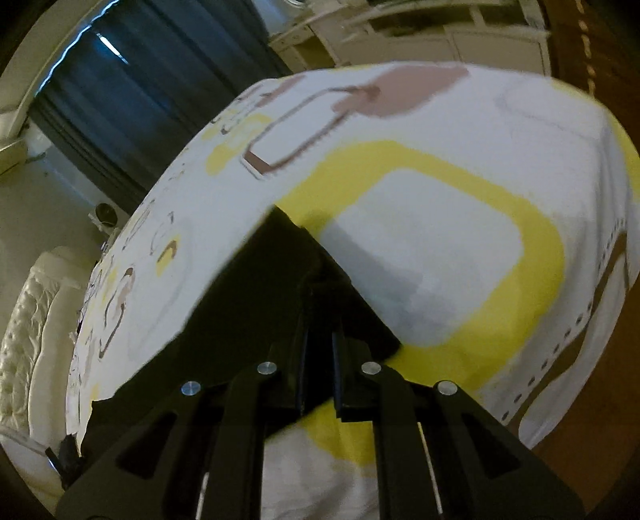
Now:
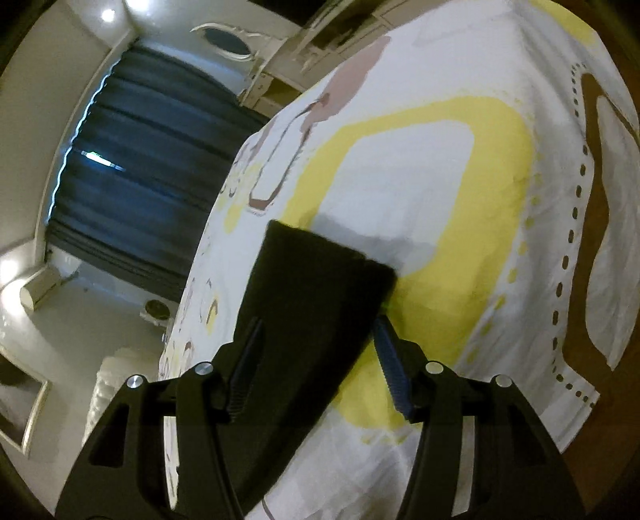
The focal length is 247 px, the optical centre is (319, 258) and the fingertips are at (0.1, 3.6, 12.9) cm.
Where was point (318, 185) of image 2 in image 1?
[340, 189]
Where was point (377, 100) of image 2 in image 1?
[437, 136]
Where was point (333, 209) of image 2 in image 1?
[351, 230]
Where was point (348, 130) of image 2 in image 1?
[392, 148]
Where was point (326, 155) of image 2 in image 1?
[358, 160]
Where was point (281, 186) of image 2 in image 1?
[292, 160]
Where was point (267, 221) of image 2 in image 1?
[265, 193]
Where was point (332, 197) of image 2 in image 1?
[355, 215]
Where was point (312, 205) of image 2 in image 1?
[327, 208]
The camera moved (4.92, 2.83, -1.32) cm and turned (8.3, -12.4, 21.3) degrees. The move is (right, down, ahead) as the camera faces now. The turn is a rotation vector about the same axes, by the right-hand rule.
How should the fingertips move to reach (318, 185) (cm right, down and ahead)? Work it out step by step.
Same point in image 1: (340, 189)
Lens distortion: small
Without the rotation = (340, 189) rotated by (-8.3, 12.4, -21.3) degrees = (372, 211)
Parallax in x = 372 - 318 = 54 px
Pixels from centre = 372 - 319 = 53 px
Depth = (focal length * move right - pixels from centre * move ahead) / parallax = (247 * 4.92 - 53 * (-1.32)) / 54 = (1215.24 - (-69.96)) / 54 = 1285.2 / 54 = 23.8 cm
Right of the camera: about -0.1 cm
Down from the camera: about -7.3 cm
Offset = (right, down, depth) - fingertips = (-0.1, -7.3, 23.8) - (0.1, 3.6, 12.9) = (-0.2, -10.9, 10.9) cm
Between the fingers? no
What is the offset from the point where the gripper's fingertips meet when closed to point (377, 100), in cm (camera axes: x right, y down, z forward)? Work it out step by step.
Same point in image 1: (437, 136)
Lens distortion: large, but it mostly cancels out here
Without the rotation = (437, 136) rotated by (-8.3, 12.4, -21.3) degrees = (447, 122)
Parallax in x = 447 - 377 = 70 px
Pixels from centre = 447 - 319 = 128 px
Depth = (focal length * move right - pixels from centre * move ahead) / parallax = (247 * 4.92 - 128 * (-1.32)) / 70 = (1215.24 - (-168.96)) / 70 = 1384.2 / 70 = 19.8 cm
Right of the camera: about 5.6 cm
Down from the camera: about -15.3 cm
Offset = (right, down, depth) - fingertips = (5.6, -15.3, 19.8) - (0.1, 3.6, 12.9) = (5.5, -18.9, 6.9) cm
Between the fingers? no
